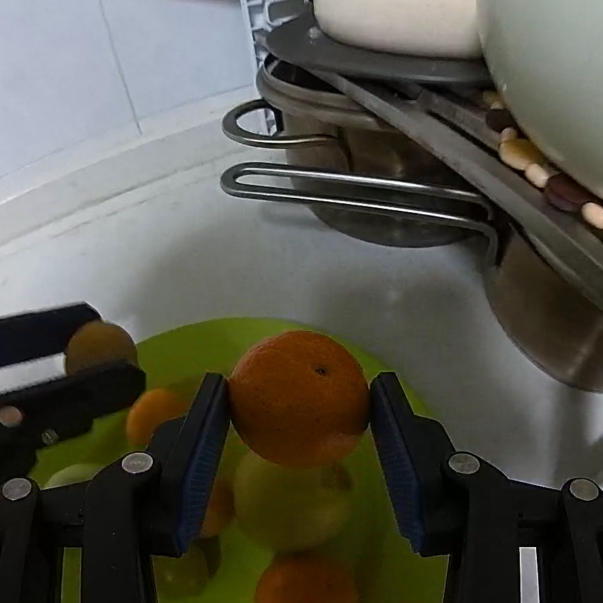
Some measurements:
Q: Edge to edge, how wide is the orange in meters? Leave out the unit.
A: 0.038
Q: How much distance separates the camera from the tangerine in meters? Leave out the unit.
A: 0.118
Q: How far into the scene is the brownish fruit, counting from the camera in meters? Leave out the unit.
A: 0.134
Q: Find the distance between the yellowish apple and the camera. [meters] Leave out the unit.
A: 0.139
